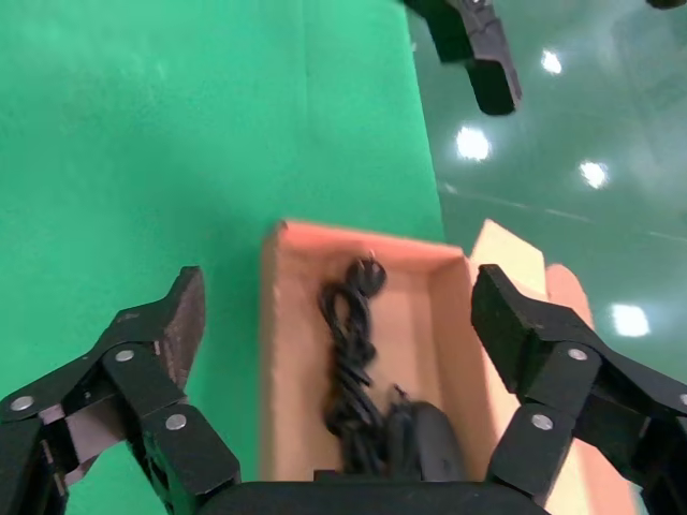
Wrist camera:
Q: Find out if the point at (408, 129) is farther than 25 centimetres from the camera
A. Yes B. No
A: A
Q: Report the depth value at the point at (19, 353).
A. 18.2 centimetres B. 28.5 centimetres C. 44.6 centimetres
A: B
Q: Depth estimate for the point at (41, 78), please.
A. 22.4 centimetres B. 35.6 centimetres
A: B
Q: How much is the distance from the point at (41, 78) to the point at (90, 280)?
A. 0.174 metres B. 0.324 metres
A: A
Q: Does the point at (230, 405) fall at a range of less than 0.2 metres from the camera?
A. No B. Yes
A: A
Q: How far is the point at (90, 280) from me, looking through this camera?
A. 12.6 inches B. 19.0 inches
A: A
